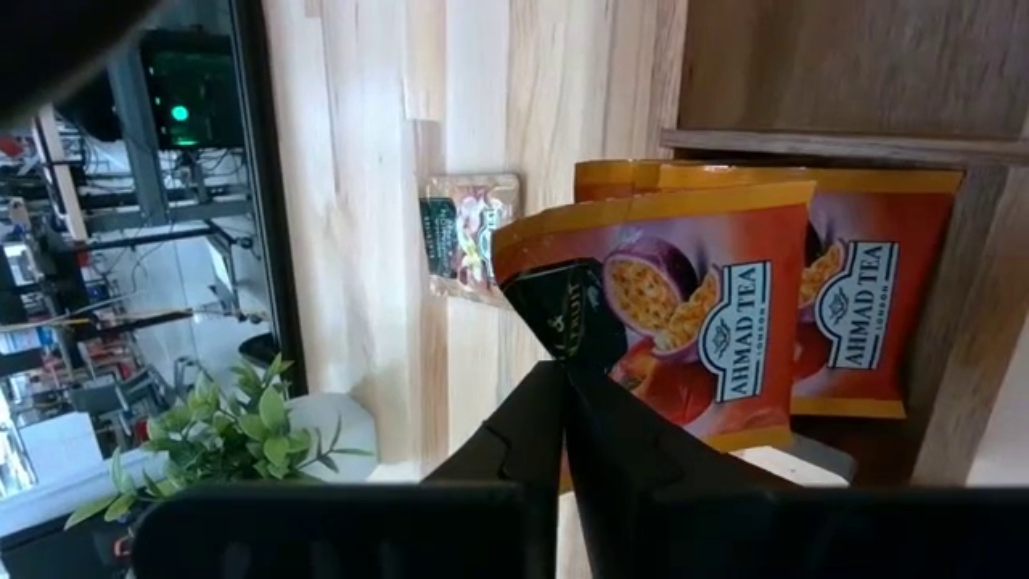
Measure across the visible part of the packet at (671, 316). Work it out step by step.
Real span ≈ 5.7 cm
Edge pixels: (521, 316), (795, 316)
Apparent span = 795 − 521 = 274 px
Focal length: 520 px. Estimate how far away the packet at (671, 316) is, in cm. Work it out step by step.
Depth = focal length × real span ÷ apparent span = 520 × 5.7 ÷ 274 = 10.8 cm
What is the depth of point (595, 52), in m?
0.19
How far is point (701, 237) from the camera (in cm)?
10.2
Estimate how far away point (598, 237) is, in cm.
10.1
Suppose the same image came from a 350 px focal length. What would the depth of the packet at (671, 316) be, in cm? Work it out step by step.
Depth = focal length × real span ÷ apparent span = 350 × 5.7 ÷ 274 = 7.3 cm
